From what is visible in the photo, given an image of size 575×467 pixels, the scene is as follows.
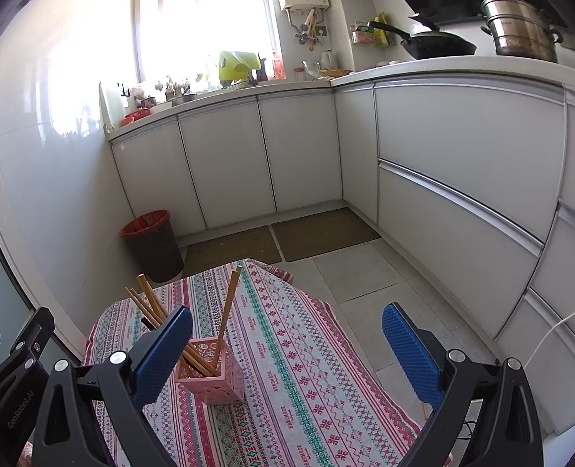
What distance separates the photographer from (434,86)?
47.8 cm

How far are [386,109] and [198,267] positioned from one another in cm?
112.2

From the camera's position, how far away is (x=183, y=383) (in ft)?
0.851

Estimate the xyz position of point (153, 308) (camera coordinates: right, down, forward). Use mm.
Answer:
(-201, 110, 301)

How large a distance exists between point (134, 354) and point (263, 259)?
1075 millimetres

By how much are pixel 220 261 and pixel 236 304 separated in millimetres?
684

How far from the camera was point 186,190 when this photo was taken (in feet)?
3.865

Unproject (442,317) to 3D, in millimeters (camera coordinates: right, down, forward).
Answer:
(544, 289, 659)

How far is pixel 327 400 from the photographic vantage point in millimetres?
301

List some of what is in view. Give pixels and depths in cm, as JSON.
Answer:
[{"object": "chopsticks", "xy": [226, 314], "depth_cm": 30.6}]

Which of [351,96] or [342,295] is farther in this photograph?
[351,96]

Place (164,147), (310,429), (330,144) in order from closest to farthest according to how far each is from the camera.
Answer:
(310,429) < (164,147) < (330,144)

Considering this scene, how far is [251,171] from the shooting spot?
1218mm

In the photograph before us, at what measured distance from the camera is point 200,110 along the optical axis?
100.5 centimetres

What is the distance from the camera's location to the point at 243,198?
1283 mm

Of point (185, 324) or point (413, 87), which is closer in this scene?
point (185, 324)

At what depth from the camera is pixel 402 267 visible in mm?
928

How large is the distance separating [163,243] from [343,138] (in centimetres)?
106.3
